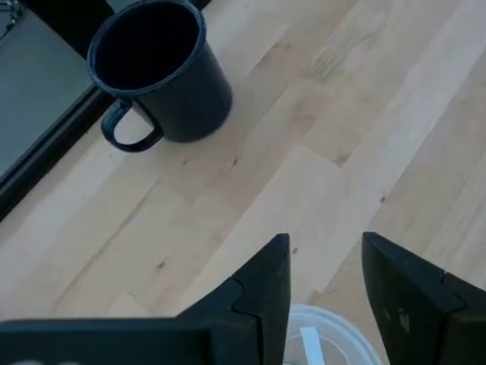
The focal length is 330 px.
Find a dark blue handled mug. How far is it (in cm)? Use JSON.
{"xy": [154, 67], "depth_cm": 31.8}
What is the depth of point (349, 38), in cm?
34.9
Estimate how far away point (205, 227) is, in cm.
29.3
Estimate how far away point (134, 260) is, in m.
0.290
